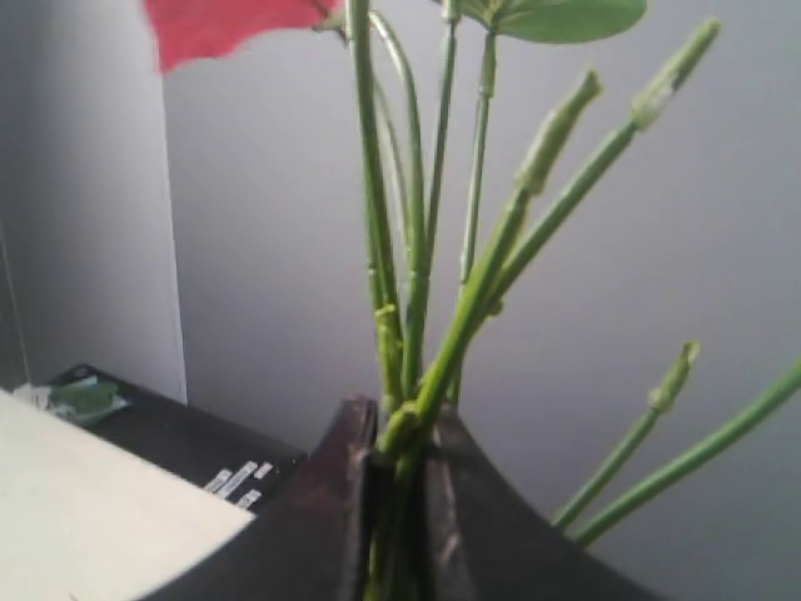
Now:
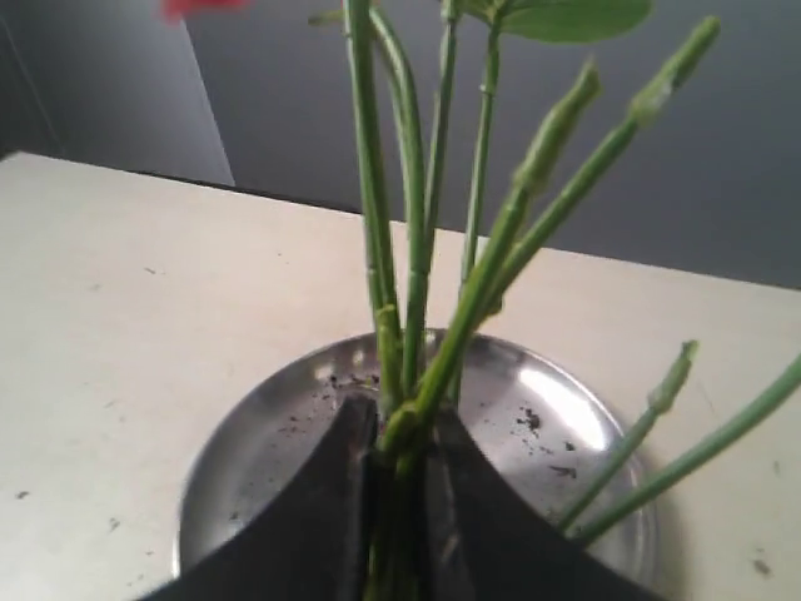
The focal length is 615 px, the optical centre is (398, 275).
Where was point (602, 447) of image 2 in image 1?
out of view
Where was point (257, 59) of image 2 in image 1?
[238, 298]
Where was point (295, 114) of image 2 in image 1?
[266, 353]
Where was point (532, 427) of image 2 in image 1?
out of view
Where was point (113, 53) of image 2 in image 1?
[97, 250]
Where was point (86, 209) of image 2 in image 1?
[30, 461]
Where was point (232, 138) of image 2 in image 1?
[198, 356]
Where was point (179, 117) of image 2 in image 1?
[149, 321]
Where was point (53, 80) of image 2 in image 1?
[29, 254]
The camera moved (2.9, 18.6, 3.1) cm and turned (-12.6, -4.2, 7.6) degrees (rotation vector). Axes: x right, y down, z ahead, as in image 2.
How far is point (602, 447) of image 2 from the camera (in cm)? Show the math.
Match in image 1: out of view, so can't triangulate
Estimated depth ≈ 34.6 cm
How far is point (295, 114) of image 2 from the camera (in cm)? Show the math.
Match in image 1: (266, 353)
Lens distortion: small
With the camera's turn undone = (266, 353) rotated by (12.6, 4.2, -7.6) degrees = (316, 231)
Shift in y = 231 - 114 = 117 px
Pixels from centre = 231 - 275 = -44 px
Depth = (focal length * move down - pixels from centre * move ahead) / shift = (615 * 18.6 - (-44) * 3.1) / 117 = (11439 - (-136.4)) / 117 = 11575.4 / 117 = 98.9 cm
